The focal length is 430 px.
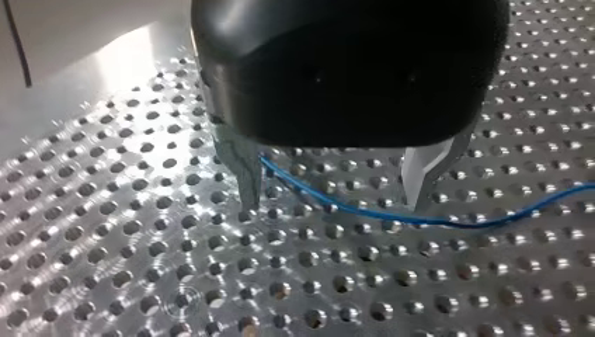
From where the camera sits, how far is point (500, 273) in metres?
0.193

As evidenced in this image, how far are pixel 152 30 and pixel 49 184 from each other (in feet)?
0.514

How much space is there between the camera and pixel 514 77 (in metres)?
0.282

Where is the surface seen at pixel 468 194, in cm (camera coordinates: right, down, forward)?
(8.6, 0.7, 22.2)

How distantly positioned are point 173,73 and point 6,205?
5.16 inches

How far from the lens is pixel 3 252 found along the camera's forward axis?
20.7 cm

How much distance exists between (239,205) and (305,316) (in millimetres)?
69

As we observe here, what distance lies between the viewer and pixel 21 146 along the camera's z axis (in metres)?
0.254

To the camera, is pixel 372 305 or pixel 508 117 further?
pixel 508 117

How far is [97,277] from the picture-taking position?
19.8 cm

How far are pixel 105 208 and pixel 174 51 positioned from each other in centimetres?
14.2

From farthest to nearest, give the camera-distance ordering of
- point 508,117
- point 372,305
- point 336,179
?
1. point 508,117
2. point 336,179
3. point 372,305

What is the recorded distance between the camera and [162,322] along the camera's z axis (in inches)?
7.21

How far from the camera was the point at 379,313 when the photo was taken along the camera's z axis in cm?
18.3

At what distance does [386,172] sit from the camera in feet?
0.765

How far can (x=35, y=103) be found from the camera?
28.0cm

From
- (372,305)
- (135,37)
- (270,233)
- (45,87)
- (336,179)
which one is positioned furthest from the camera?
(135,37)

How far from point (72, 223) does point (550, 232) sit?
0.237 meters

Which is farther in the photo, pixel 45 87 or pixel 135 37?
pixel 135 37

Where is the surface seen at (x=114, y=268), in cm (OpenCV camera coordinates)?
(-8.8, 4.1, 20.0)

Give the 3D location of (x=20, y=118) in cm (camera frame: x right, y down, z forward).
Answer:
(-17.9, -4.0, 27.1)

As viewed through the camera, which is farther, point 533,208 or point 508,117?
point 508,117

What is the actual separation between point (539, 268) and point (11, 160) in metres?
0.285
